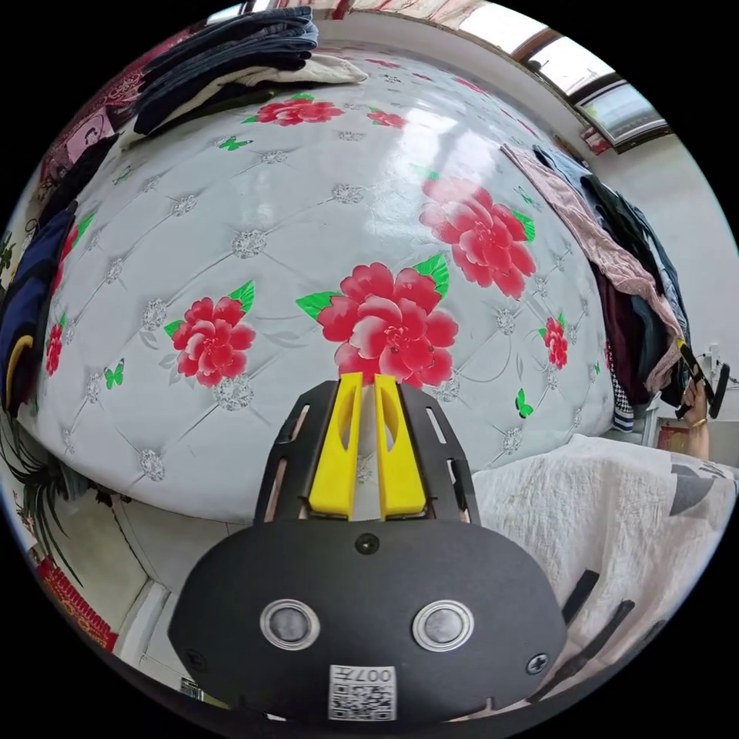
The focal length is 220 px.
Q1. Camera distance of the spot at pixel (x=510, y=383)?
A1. 6.7 in

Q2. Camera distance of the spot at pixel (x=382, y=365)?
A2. 5.9 in

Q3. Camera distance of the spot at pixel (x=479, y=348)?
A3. 6.4 in

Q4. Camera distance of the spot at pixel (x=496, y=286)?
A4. 7.2 in

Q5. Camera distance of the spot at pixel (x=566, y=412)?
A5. 7.5 in

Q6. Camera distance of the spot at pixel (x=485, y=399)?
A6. 6.3 in

